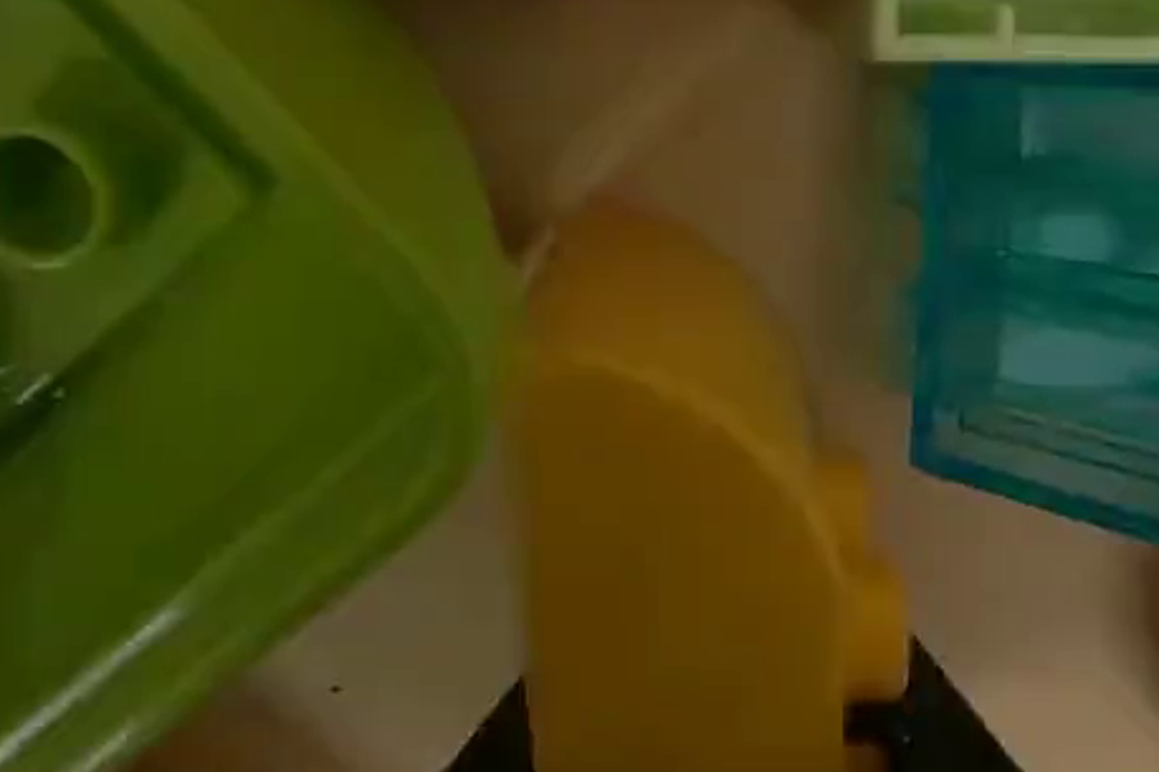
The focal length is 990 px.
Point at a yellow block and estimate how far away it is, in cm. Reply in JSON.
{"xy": [674, 628], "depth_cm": 6.1}
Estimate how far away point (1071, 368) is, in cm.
7.0
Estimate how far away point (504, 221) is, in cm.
8.3
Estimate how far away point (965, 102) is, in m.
0.066
